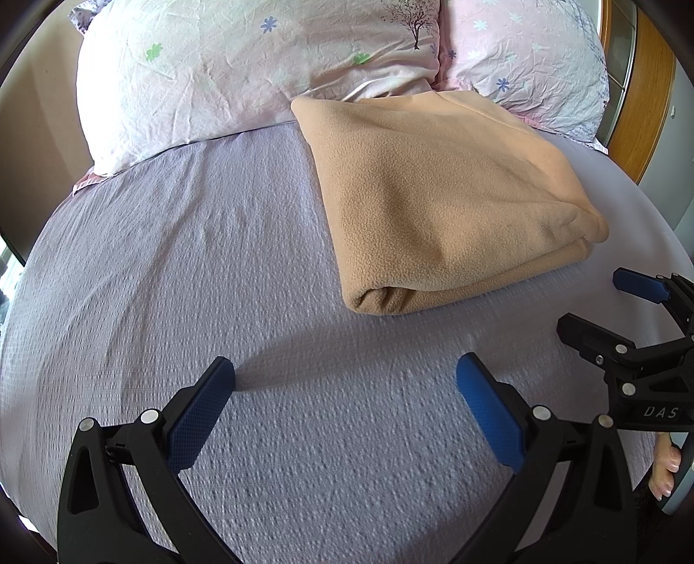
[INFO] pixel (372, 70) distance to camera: 24.8 cm.
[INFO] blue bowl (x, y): Can't see any blue bowl.
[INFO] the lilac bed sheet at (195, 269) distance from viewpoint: 14.9 cm.
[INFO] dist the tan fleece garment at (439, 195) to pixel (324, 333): 9.1 cm.
